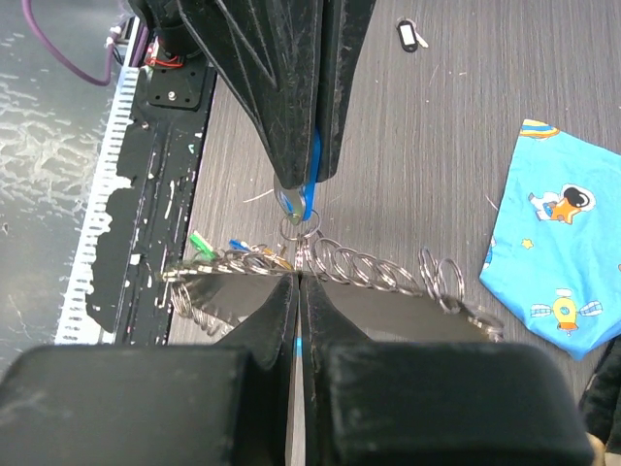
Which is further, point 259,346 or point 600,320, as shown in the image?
point 600,320

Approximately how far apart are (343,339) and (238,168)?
431 mm

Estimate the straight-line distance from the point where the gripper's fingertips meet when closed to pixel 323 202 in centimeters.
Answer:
33.7

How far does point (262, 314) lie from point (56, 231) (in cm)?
47.3

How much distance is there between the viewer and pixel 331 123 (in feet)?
0.421

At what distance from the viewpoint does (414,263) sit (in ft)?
1.518

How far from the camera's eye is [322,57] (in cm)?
11.6

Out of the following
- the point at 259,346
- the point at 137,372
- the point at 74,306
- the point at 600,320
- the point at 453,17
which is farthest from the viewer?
the point at 453,17

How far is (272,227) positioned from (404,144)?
20.4 cm

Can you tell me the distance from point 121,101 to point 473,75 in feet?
1.576

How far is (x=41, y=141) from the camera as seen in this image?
494 mm

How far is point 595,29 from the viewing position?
1.757ft

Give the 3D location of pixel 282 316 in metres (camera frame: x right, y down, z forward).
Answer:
(-0.006, 0.021, 0.101)

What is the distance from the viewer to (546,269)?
17.16 inches

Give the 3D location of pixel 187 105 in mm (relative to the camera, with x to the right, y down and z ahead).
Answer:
(-155, -174, 500)

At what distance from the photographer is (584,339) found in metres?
0.398

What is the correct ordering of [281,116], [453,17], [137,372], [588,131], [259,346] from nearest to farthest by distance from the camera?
[137,372]
[259,346]
[281,116]
[588,131]
[453,17]

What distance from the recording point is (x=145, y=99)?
0.507 meters

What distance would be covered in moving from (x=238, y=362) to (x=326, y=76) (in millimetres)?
101

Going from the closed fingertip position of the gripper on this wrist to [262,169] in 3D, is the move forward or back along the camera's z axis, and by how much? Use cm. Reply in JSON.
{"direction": "forward", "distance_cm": 34.0}

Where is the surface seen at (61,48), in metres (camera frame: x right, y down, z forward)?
(-0.341, -0.265, 0.528)

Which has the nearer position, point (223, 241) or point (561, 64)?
point (223, 241)

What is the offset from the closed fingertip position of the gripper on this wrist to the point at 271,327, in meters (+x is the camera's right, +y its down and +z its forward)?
(-0.006, 0.004, -0.058)

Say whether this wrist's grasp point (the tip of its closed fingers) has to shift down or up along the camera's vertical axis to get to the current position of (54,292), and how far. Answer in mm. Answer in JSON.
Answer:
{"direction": "down", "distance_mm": 48}

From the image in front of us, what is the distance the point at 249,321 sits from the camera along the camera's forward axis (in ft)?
0.315

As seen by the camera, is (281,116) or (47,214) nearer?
(281,116)

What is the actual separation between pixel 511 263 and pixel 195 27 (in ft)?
1.410
